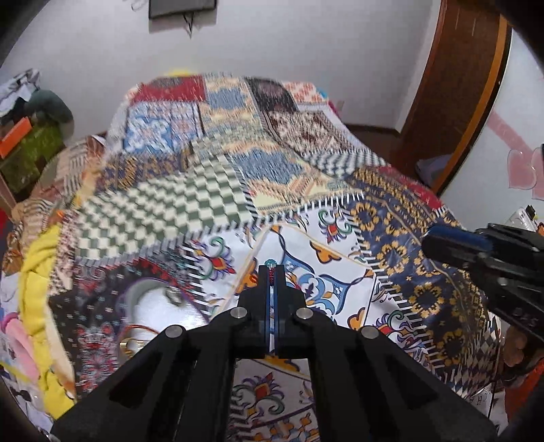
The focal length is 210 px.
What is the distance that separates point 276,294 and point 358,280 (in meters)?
0.171

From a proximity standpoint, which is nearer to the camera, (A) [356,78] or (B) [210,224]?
(B) [210,224]

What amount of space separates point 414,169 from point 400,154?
0.264m

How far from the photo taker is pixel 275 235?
0.225 metres

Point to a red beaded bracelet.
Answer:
[271, 264]

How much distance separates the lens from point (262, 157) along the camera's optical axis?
0.367 meters

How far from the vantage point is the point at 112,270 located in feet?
0.612

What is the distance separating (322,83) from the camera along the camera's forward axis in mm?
1353

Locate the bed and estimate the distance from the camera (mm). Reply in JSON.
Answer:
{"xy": [211, 201], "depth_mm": 243}

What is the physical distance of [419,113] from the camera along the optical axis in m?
1.428

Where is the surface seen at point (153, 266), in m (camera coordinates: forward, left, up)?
(0.201, 0.133, -0.053)

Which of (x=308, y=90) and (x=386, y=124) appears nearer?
(x=308, y=90)

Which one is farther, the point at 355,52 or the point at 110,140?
the point at 355,52

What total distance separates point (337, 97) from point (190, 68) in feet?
3.858

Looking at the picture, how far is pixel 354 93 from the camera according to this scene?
1.483 meters

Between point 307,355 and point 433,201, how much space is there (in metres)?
0.346

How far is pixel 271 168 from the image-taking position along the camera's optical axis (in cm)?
32.5

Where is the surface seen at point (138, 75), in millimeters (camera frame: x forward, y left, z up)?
(883, 860, 916)

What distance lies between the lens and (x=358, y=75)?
1340 millimetres
